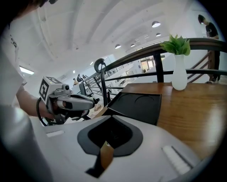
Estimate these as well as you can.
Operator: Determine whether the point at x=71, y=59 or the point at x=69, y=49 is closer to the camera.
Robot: Should be the point at x=69, y=49.
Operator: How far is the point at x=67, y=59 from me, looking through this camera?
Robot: About 3.09 m from the camera.
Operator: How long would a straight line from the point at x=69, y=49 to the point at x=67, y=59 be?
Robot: ~0.76 m
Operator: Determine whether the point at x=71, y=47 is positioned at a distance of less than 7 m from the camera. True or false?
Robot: true
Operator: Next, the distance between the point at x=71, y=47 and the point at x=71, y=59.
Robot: 0.87 m
